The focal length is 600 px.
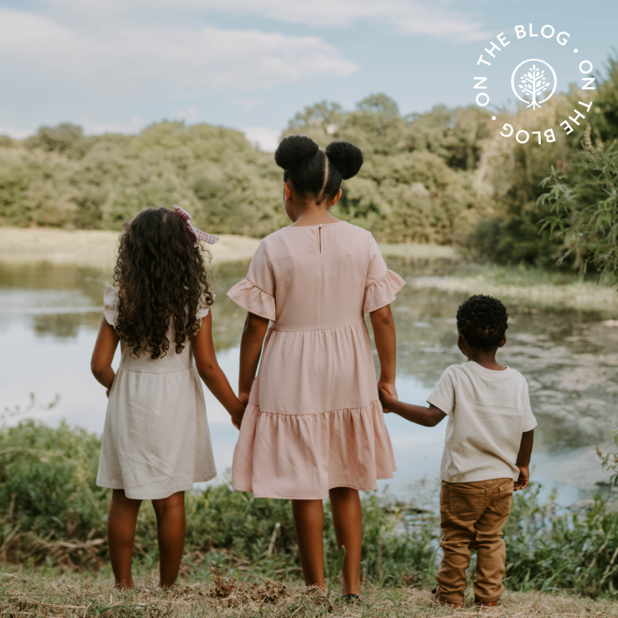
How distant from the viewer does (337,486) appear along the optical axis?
181 cm

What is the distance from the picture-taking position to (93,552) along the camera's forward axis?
8.98 ft

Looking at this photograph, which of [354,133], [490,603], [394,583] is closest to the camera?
[490,603]

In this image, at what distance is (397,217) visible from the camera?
21625 mm

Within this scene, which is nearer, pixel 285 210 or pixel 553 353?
pixel 285 210

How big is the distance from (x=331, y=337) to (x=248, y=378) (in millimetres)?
300

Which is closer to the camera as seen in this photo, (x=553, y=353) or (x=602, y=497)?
(x=602, y=497)

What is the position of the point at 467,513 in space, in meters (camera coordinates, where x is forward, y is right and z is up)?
(1.76, 0.47, -0.61)

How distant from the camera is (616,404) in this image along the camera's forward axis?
4879 mm

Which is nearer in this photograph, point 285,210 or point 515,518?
point 285,210

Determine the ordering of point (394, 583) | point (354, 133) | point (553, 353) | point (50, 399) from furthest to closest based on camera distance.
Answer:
point (354, 133)
point (553, 353)
point (50, 399)
point (394, 583)

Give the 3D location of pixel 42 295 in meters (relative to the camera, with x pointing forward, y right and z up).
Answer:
(12.16, -5.44, 0.28)

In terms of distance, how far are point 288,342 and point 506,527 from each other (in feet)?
4.84

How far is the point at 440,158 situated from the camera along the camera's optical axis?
24938mm

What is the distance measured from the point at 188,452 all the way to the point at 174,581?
1.32 feet

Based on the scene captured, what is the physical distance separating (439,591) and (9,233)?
89.9 feet

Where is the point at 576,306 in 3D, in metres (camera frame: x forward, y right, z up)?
(10.63, 4.78, 0.05)

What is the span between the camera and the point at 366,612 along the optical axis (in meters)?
1.48

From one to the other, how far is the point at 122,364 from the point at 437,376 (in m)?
4.50

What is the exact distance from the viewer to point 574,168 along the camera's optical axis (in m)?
10.8

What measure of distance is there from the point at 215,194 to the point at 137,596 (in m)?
25.0

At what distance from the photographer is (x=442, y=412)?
1759 millimetres

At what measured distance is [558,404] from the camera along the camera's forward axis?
16.1ft
